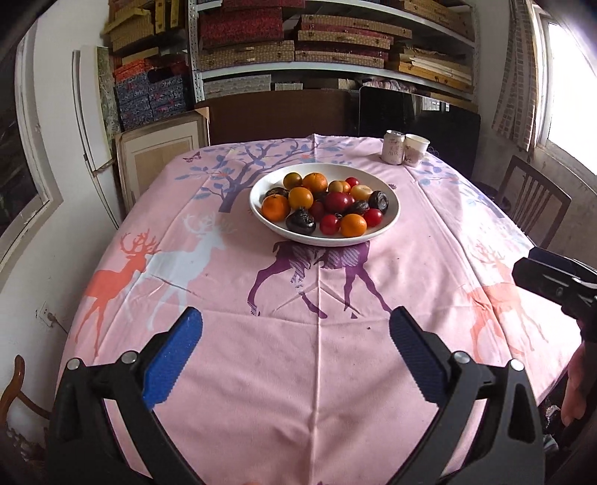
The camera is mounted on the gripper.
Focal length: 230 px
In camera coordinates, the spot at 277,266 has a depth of 303 millimetres.
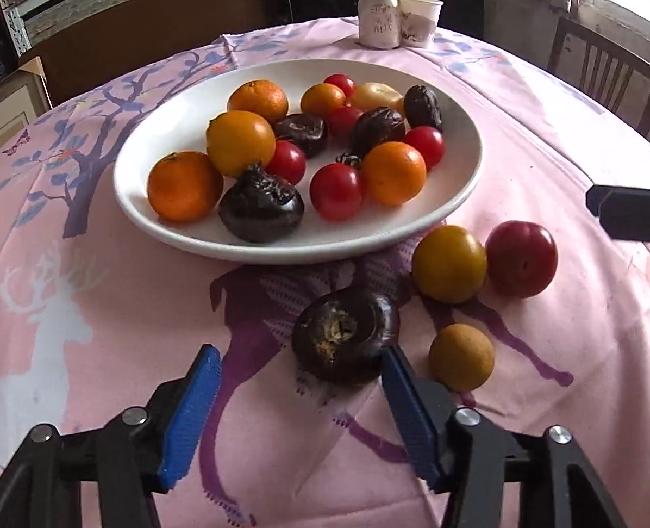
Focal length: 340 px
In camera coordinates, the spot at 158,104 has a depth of 336 millimetres.
